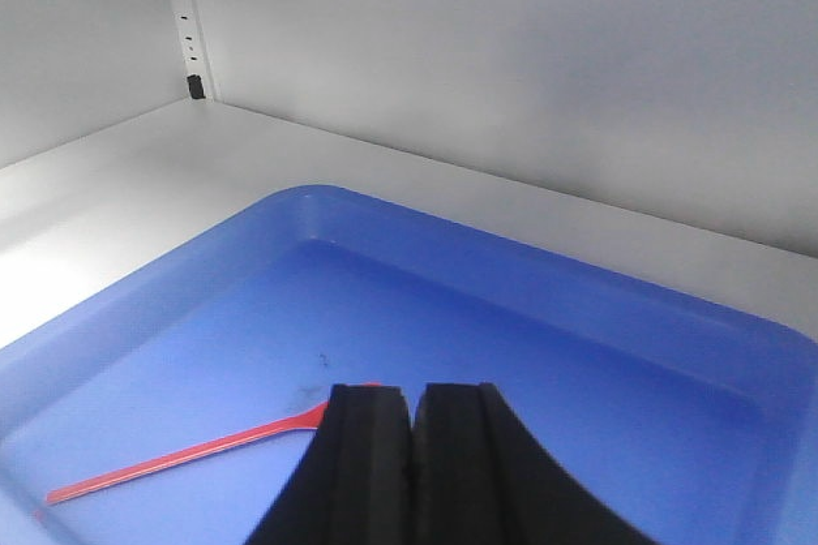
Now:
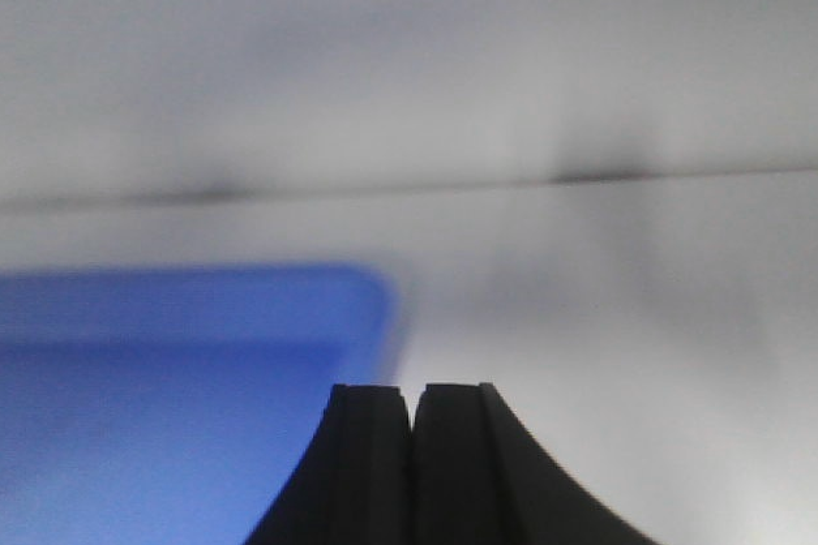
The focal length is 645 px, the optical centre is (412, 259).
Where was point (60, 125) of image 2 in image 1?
[450, 95]
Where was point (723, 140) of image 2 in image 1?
out of view
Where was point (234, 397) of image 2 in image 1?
[610, 419]
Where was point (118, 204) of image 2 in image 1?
[470, 180]
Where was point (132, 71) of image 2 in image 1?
[545, 66]
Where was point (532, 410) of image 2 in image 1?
out of view
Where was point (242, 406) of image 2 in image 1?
[620, 432]
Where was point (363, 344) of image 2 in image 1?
[755, 419]
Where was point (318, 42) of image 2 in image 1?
[762, 88]
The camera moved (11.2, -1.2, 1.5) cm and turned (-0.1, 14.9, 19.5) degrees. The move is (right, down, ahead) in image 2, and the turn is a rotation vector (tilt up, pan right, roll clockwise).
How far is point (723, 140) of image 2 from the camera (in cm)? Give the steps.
Match in image 1: out of view, so can't triangulate
Depth by eye ≈ 37.8 cm
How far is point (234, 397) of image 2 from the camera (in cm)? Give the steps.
Match in image 1: (610, 419)
Lens distortion: small
Without the rotation = (610, 419) rotated by (0.1, -14.9, -19.5) degrees = (478, 366)
Shift in x = 478 - 234 = 244 px
Pixels from centre = 478 - 412 = 66 px
Depth = (focal length * move right - pixels from centre * move ahead) / shift = (645 * 11.2 - 66 * 1.5) / 244 = (7224 - 99) / 244 = 7125 / 244 = 29.2 cm
